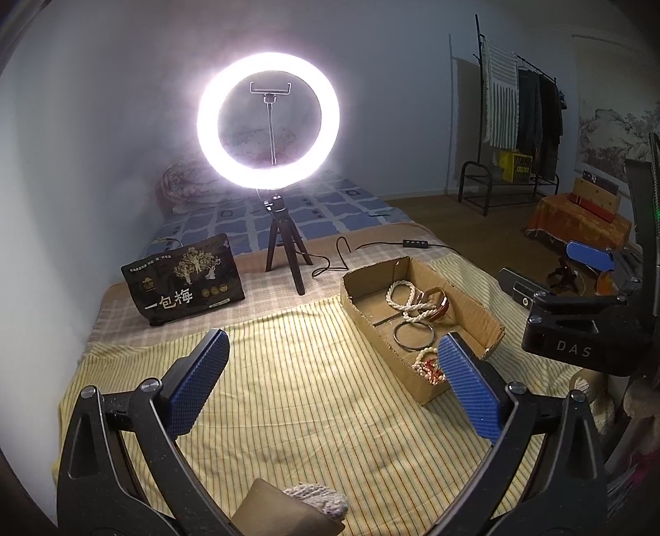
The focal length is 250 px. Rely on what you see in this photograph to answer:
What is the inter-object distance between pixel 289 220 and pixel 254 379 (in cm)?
32.2

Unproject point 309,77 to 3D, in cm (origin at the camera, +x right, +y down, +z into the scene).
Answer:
(-3.7, -32.5, 36.5)

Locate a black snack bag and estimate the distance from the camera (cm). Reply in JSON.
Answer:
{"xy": [186, 280], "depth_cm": 44.4}

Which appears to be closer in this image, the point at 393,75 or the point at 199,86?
the point at 199,86

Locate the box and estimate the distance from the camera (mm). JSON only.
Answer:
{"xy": [421, 384], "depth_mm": 272}

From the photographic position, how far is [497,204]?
1.930m

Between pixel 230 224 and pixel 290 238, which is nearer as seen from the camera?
pixel 290 238

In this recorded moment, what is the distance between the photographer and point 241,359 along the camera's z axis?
37.7 cm

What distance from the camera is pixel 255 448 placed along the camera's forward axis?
24.9cm

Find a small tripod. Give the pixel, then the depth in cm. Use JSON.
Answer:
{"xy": [280, 223], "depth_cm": 50.2}

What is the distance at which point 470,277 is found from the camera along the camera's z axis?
1.710 feet

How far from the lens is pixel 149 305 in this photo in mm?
413

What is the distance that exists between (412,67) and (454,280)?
74.10 inches

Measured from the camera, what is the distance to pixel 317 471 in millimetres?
225

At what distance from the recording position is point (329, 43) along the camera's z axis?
4.176 feet

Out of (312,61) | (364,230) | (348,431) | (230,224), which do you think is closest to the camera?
(348,431)

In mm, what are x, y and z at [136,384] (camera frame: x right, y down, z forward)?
(-334, 214, 302)

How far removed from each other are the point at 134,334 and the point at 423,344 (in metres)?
0.570

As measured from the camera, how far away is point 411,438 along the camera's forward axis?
0.827 ft

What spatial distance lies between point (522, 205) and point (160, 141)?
2969 mm
